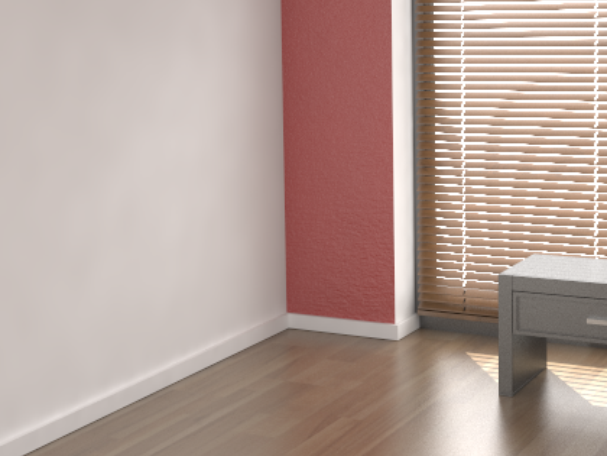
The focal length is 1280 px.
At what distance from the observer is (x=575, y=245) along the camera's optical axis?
16.7 ft

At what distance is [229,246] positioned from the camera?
5022 mm

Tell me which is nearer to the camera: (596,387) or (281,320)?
(596,387)

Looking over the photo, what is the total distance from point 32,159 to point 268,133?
1.49 meters

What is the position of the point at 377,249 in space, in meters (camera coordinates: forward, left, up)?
(5.24, -0.30, -0.09)

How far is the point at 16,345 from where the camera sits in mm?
3936

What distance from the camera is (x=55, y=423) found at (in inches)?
162

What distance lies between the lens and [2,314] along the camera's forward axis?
3.87 m

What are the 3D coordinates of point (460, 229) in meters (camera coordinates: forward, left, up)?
(5.26, -0.64, 0.00)

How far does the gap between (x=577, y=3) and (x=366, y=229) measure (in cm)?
123

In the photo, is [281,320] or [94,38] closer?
[94,38]

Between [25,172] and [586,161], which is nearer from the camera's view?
[25,172]

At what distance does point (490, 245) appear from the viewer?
5.19 meters

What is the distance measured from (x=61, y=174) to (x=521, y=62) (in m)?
1.93

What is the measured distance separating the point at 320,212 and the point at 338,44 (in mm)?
701

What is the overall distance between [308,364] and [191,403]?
0.62m

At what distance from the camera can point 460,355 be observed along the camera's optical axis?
501cm

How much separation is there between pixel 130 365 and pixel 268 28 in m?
1.53

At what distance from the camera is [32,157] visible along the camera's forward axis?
393cm

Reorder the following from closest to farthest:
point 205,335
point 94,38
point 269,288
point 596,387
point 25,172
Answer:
point 25,172
point 94,38
point 596,387
point 205,335
point 269,288

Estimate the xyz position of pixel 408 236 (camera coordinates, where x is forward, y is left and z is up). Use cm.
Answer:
(532, -43, -3)

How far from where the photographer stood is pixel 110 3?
422 centimetres

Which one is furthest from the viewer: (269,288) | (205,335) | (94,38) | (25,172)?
(269,288)
